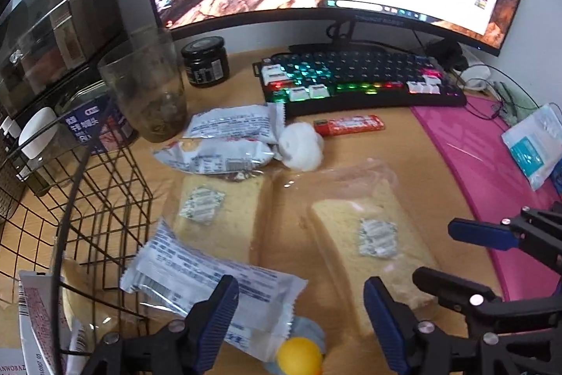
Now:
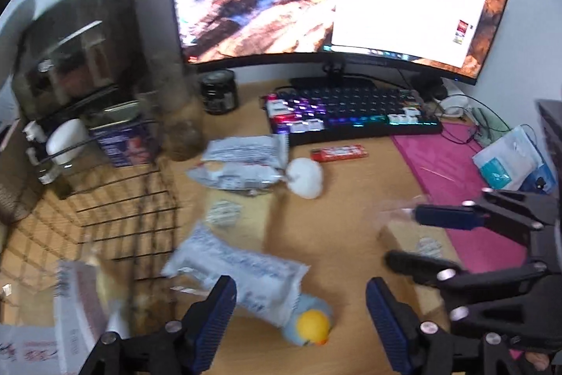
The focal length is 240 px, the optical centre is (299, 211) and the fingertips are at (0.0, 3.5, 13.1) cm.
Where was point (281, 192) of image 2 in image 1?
[275, 173]
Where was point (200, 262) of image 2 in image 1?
[157, 277]
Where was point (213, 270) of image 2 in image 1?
[172, 288]
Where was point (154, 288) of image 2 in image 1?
[124, 300]
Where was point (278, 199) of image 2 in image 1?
[272, 183]
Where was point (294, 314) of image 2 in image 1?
[286, 343]
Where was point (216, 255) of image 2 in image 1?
[178, 267]
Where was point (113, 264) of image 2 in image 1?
[84, 269]
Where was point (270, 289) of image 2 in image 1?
[252, 315]
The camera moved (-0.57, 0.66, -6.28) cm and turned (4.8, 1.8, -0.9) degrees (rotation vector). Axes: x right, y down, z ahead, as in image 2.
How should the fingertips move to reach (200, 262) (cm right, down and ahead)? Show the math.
In image 1: (157, 277)
Lens distortion: too large to triangulate
Depth ≈ 17.9 cm
Right of the camera ≈ -8.0 cm
Down from the camera ≈ 4.1 cm
From the fingertips = (right, down, depth) − fingertips = (-8.0, 4.1, 17.9) − (0.0, 3.5, 13.1) = (-8.0, 0.6, 4.8) cm
Is that point where the fingertips would close? no
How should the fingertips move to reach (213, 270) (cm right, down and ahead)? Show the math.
In image 1: (172, 288)
Lens distortion: too large to triangulate
Depth ≈ 17.9 cm
Right of the camera ≈ -6.9 cm
Down from the camera ≈ 4.7 cm
From the fingertips = (right, down, depth) − fingertips = (-6.9, 4.7, 17.9) − (0.0, 3.5, 13.1) = (-6.9, 1.2, 4.8) cm
Is that point where the fingertips would close? no
